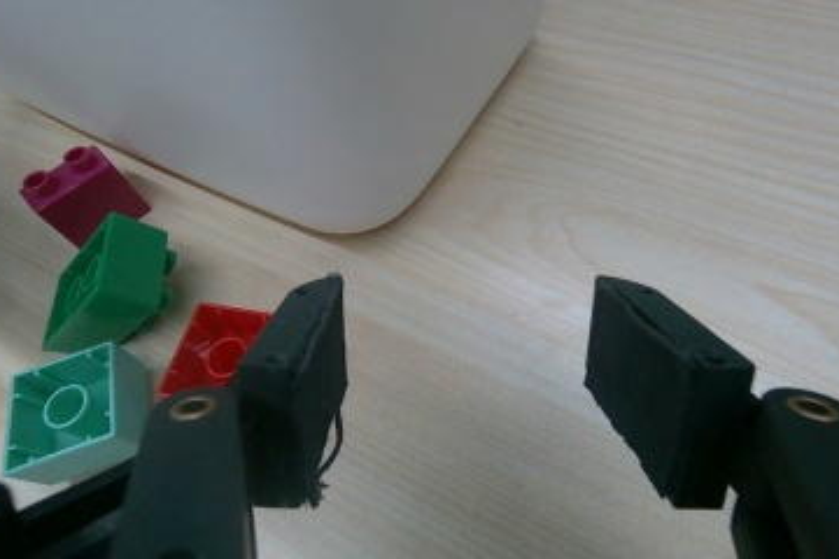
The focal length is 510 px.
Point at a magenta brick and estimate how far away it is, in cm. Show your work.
Location: (75, 192)
Edge pixels: (52, 225), (115, 169)
Apparent span = sqrt((115 - 52)^2 + (225 - 169)^2) = 84 px
Actual span: about 3.1 cm
Depth = focal length * actual span / apparent span = 510 * 3.1 / 84 = 18.8 cm
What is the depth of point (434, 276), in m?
0.186
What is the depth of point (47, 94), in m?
0.214
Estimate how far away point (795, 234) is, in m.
0.182
